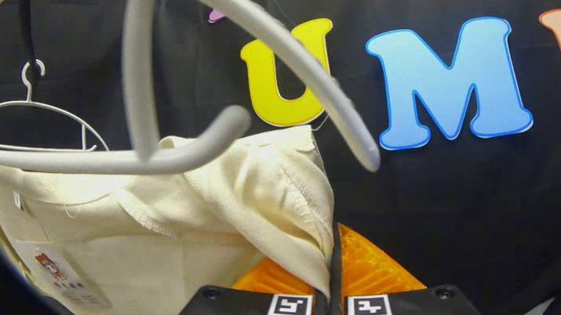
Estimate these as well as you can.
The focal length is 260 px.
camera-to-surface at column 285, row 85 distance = 69.8 cm
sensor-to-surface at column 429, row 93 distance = 46.3 cm
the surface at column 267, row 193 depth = 12.2 cm
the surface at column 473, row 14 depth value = 35.8 cm
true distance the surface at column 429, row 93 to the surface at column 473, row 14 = 26.6 cm
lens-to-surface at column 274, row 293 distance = 7.9 cm
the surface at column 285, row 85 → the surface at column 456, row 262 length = 76.1 cm
